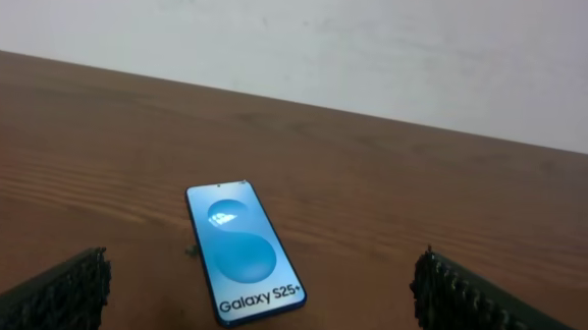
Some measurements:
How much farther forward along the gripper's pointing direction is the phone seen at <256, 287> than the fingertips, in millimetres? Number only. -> 121
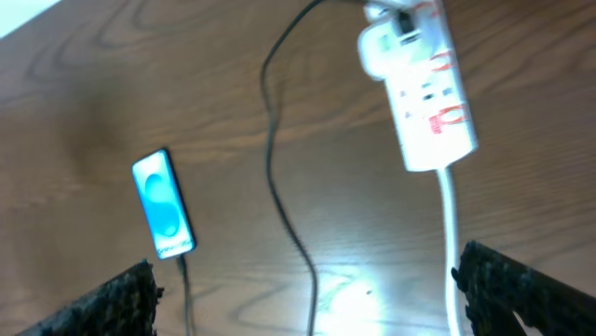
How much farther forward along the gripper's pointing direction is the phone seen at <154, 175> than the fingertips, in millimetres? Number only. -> 342
